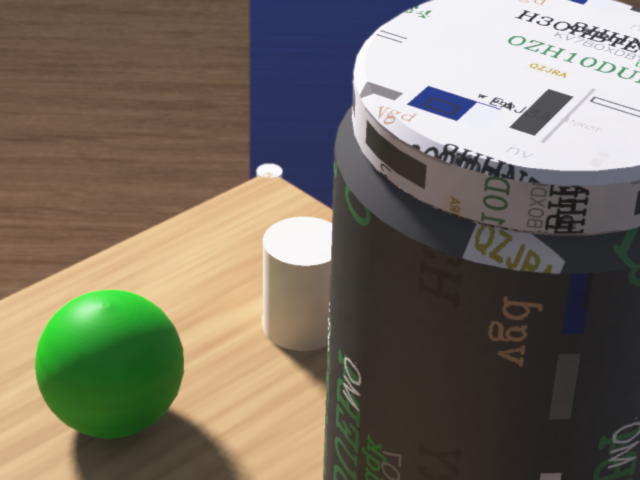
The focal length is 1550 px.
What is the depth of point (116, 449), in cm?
42.0
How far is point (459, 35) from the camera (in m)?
0.333
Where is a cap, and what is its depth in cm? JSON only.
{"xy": [297, 283], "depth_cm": 44.1}
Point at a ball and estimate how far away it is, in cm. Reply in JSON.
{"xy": [109, 363], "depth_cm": 39.8}
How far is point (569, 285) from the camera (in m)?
0.300
